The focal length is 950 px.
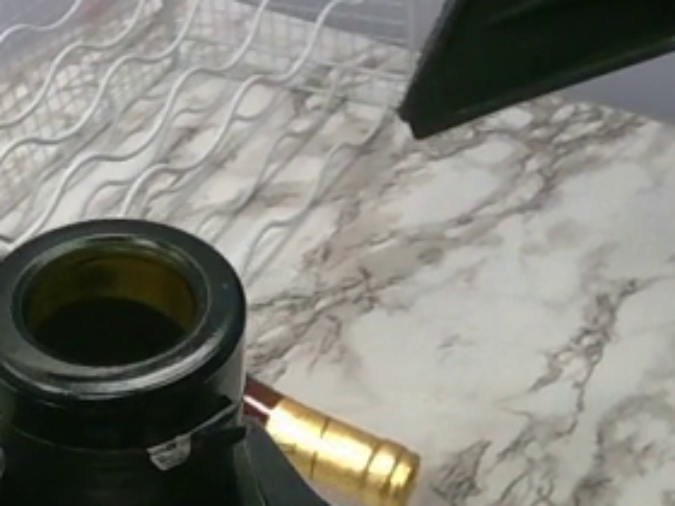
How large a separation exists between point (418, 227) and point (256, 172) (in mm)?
119

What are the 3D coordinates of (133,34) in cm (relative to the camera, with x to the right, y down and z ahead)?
(-17.4, -18.6, 80.2)

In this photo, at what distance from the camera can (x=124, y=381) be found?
95 mm

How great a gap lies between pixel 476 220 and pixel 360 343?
12.4cm

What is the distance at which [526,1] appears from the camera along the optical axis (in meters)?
0.269

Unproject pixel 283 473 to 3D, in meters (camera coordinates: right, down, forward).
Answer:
(-0.007, 0.027, 0.115)

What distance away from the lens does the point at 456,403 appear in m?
0.473

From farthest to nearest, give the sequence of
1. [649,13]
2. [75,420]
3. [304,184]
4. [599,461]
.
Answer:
1. [304,184]
2. [599,461]
3. [649,13]
4. [75,420]

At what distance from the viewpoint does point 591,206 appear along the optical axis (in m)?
0.591

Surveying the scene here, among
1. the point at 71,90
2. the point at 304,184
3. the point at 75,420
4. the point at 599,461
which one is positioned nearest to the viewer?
the point at 75,420

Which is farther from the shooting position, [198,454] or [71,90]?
[71,90]

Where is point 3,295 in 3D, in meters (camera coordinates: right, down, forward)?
(-0.038, 0.005, 0.104)

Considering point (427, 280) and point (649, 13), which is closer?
point (649, 13)

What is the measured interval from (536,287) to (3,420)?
45.9cm

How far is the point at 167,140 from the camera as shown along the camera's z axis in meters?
0.666

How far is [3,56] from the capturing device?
0.774 metres

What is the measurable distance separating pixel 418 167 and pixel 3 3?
0.373 metres

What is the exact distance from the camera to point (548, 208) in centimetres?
59.2

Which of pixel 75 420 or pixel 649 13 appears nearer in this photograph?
pixel 75 420

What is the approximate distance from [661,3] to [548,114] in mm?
415

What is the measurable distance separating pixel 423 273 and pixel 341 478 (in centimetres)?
18.2

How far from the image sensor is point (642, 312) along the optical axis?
0.521 metres

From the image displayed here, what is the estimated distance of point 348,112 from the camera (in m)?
0.686
